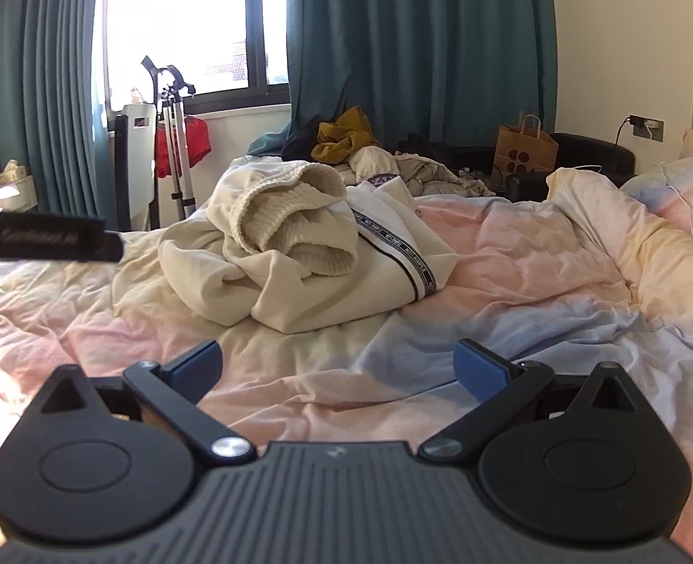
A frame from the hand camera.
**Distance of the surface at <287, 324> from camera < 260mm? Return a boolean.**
false

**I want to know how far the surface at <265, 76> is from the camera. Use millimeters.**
around 1574mm

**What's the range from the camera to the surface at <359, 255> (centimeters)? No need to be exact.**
around 49cm

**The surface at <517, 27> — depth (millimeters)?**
around 1386mm

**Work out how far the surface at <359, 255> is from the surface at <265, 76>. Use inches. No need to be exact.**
around 60in

